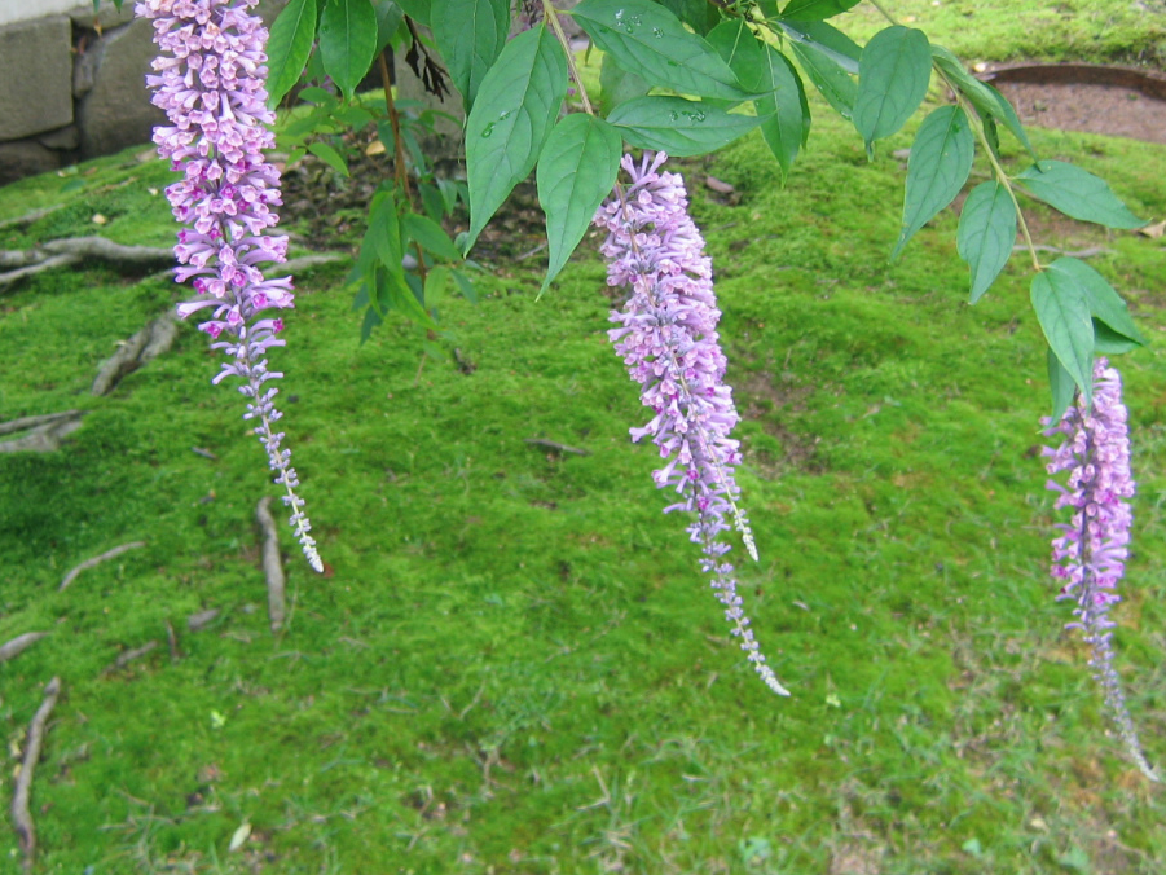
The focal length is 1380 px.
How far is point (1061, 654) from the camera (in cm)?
141.2
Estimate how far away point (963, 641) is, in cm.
142.4
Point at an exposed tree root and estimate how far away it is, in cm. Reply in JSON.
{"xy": [26, 778], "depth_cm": 128.6}
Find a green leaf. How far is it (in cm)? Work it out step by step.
Position in the image: (511, 121)
Endpoints: (469, 243), (545, 27)
Size in the image = √((545 − 469)² + (243 − 27)²) = 229 px
Real size ≈ 10.2 cm
Distance from the camera = focal length × real size ÷ size in the image = 1380 × 10.2 ÷ 229 = 61.5 cm
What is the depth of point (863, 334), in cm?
189.6
